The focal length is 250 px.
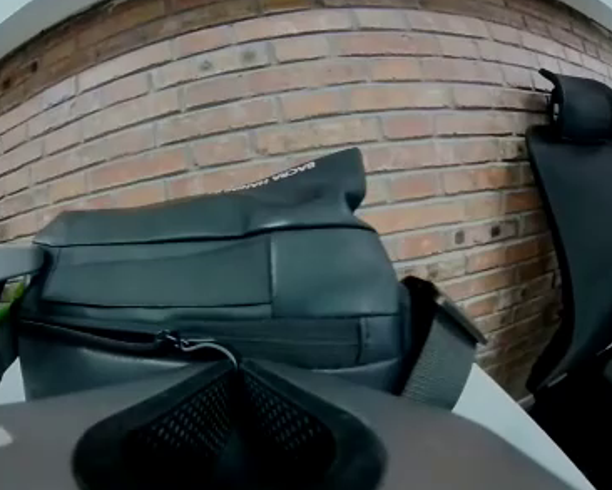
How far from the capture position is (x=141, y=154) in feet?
1.331

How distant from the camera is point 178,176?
42.6 cm

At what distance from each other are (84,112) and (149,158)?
19.9 centimetres

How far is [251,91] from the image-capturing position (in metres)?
0.418

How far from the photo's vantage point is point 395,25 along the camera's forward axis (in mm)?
430

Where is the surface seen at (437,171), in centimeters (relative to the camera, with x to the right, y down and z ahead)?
(26.7, -14.3, 49.7)

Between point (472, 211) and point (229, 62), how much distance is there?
1.879 feet

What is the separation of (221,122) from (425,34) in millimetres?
470

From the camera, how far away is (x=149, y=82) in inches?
14.99

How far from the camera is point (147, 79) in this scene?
37.9 centimetres

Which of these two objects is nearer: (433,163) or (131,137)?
(131,137)

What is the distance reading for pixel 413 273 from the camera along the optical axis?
0.529 meters

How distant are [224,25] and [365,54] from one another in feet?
0.909

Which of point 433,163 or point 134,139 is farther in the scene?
point 433,163

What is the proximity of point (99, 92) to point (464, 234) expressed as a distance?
82.6 cm

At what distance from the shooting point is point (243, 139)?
0.432m

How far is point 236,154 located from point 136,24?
37.5cm

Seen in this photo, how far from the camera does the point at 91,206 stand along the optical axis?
15.97 inches

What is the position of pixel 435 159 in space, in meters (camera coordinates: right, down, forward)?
(0.264, -0.165, 0.493)

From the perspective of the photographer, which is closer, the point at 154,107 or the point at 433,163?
the point at 154,107

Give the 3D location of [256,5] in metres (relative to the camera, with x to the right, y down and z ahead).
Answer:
(-0.068, -0.470, 0.383)
